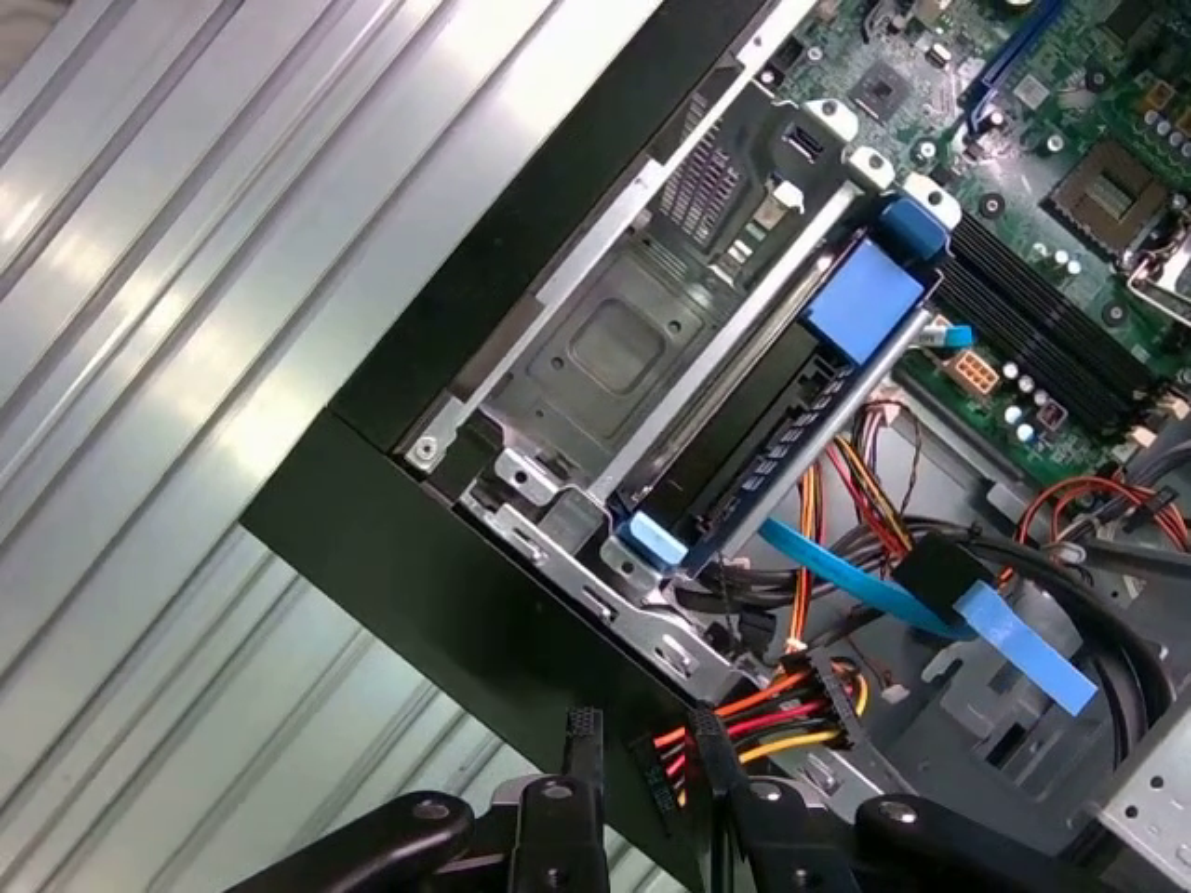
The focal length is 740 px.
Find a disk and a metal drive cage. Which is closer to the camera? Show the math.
Disk: at (745, 464), depth ≈ 19.6 cm
Metal drive cage: at (616, 356), depth ≈ 34.7 cm
Comparison: 19.6 < 34.7
Closer to the camera: disk
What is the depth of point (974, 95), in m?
0.33
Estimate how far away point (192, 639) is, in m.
0.35
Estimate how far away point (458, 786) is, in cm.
35.3
